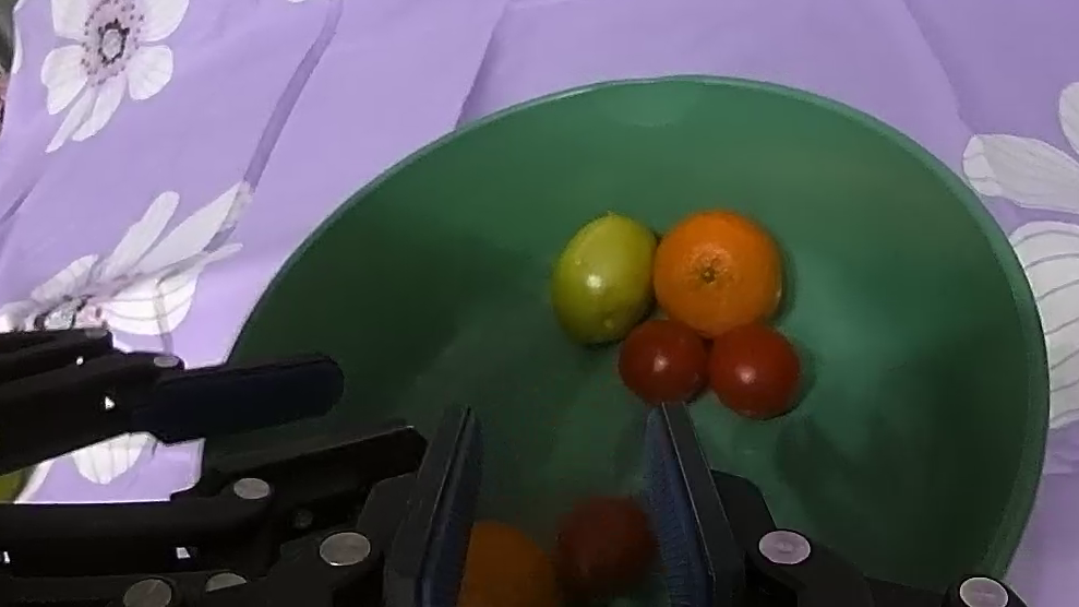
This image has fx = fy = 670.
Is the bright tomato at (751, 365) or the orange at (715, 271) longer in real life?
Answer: The orange.
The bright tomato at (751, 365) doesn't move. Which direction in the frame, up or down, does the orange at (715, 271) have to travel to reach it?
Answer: Down.
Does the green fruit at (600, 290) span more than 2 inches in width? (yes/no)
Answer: No.
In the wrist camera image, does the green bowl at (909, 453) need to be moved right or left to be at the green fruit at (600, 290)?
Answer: Left.
